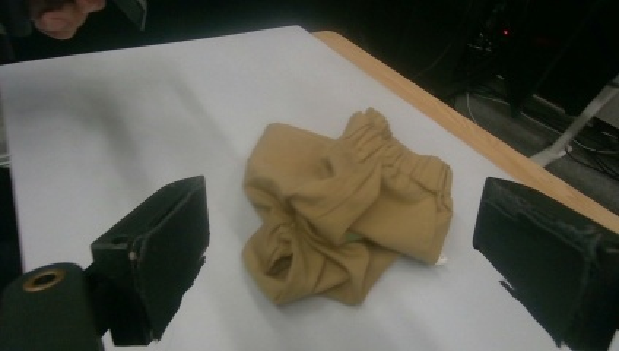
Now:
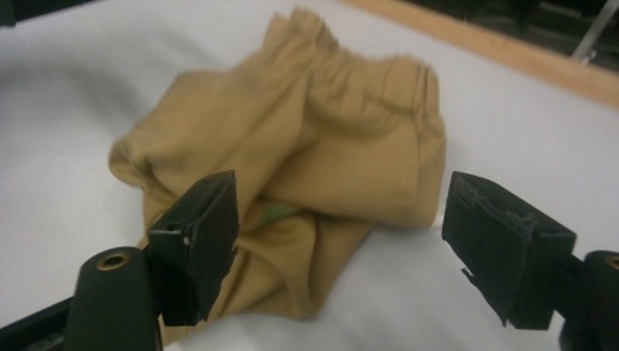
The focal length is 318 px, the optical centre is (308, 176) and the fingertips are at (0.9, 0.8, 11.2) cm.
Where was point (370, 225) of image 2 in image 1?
[397, 256]
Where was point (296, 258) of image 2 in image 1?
[359, 266]
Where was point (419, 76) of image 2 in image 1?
[442, 172]
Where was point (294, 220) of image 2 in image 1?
[357, 244]
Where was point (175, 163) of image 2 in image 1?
[312, 200]
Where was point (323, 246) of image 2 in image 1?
[372, 263]
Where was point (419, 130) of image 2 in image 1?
[438, 205]
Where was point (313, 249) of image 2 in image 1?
[368, 263]
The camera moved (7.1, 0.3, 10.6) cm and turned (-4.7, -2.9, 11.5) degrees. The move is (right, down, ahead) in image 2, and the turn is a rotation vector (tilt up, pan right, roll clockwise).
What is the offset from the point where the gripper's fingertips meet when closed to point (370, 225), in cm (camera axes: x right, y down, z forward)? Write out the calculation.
Match in image 1: (397, 256)
Lens distortion: small
Corrected for the turn = (397, 256) rotated by (4.7, 2.9, -11.5) degrees = (425, 209)
Parallax in x = 425 - 370 = 55 px
Pixels from centre = 425 - 308 = 117 px
Depth = (focal length * move right - pixels from centre * move ahead) / parallax = (318 * 7.1 - 117 * 10.6) / 55 = (2257.8 - 1240.2) / 55 = 1017.6 / 55 = 18.5 cm
Right of the camera = (x - centre x) * depth / focal length = (370 - 308) * 18.5 / 318 = 3.6 cm
Down from the camera = (y - centre y) * depth / focal length = (225 - 176) * 18.5 / 318 = 2.9 cm
Offset = (right, down, depth) - fingertips = (3.6, 2.9, 18.5) - (0.9, 0.8, 11.2) = (2.7, 2.1, 7.3) cm
Between the fingers? no
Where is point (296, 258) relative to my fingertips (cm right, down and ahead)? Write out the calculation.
Match in image 1: (359, 266)
Lens distortion: small
Corrected for the turn = (359, 266) rotated by (4.7, 2.9, -11.5) degrees = (389, 226)
Parallax in x = 389 - 296 = 93 px
Pixels from centre = 389 - 308 = 81 px
Depth = (focal length * move right - pixels from centre * move ahead) / parallax = (318 * 7.1 - 81 * 10.6) / 93 = (2257.8 - 858.6) / 93 = 1399.2 / 93 = 15.0 cm
Right of the camera = (x - centre x) * depth / focal length = (296 - 308) * 15.0 / 318 = -0.6 cm
Down from the camera = (y - centre y) * depth / focal length = (258 - 176) * 15.0 / 318 = 3.9 cm
Offset = (right, down, depth) - fingertips = (-0.6, 3.9, 15.0) - (0.9, 0.8, 11.2) = (-1.5, 3.1, 3.8) cm
Between the fingers? no
